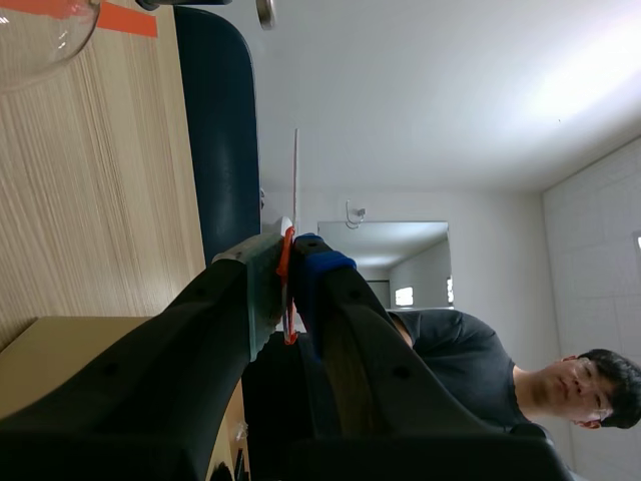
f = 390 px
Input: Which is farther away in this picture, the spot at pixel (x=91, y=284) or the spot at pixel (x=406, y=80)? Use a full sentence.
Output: Between the spot at pixel (x=91, y=284) and the spot at pixel (x=406, y=80), the greater distance from the camera belongs to the spot at pixel (x=406, y=80).
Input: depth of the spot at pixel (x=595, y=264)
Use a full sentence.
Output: The spot at pixel (x=595, y=264) has a depth from the camera of 247 centimeters.
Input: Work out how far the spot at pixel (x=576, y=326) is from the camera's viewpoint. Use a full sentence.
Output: From the viewpoint of this photo, the spot at pixel (x=576, y=326) is 264 centimeters away.
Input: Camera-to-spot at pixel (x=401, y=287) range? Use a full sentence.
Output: The depth at the spot at pixel (x=401, y=287) is 358 centimeters.
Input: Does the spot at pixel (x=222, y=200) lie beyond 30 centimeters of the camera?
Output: yep
